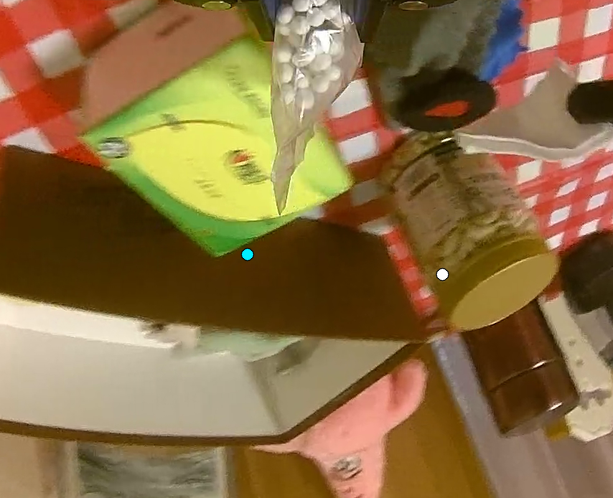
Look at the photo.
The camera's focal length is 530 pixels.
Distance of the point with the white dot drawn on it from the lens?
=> around 37.3 cm
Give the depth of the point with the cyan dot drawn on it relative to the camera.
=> around 38.6 cm
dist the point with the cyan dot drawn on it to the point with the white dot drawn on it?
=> around 14.0 cm
